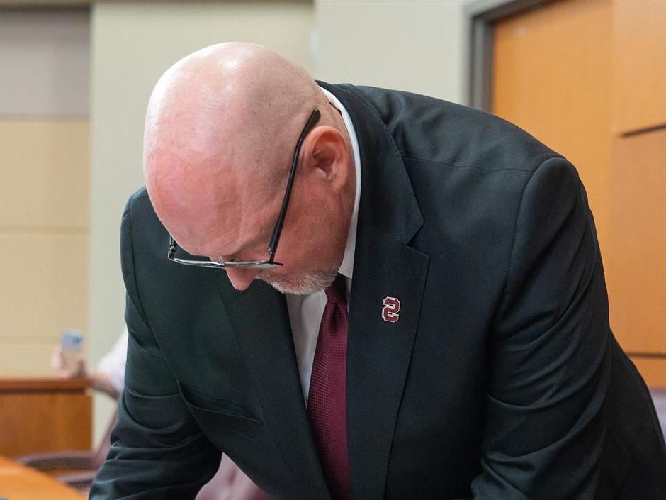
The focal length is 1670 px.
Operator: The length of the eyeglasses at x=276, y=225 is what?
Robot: 0.16 metres.
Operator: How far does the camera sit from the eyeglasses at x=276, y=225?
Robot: 1.44 metres.
